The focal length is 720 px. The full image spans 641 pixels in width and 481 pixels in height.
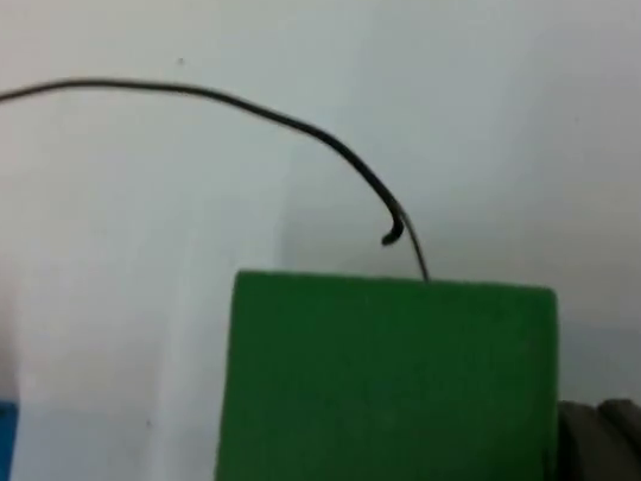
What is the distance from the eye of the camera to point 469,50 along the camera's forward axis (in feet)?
0.575

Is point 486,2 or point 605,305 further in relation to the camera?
point 486,2

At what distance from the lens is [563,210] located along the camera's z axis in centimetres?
16.3

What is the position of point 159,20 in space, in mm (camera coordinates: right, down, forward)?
(-42, -57, 190)

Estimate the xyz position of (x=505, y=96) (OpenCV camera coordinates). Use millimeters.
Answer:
(43, -34, 171)

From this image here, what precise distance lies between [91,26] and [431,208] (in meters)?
0.102

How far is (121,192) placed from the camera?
180 mm

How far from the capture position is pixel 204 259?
17.3 centimetres

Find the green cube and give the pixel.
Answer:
(392, 399)

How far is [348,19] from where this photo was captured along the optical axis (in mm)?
182

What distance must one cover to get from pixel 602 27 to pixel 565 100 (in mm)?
20

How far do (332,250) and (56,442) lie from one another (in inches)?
3.09

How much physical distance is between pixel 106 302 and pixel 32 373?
2.4 centimetres

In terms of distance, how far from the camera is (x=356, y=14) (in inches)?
7.16

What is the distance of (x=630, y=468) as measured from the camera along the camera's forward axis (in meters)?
0.094

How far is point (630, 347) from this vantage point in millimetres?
155

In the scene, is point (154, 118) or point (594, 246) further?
point (154, 118)
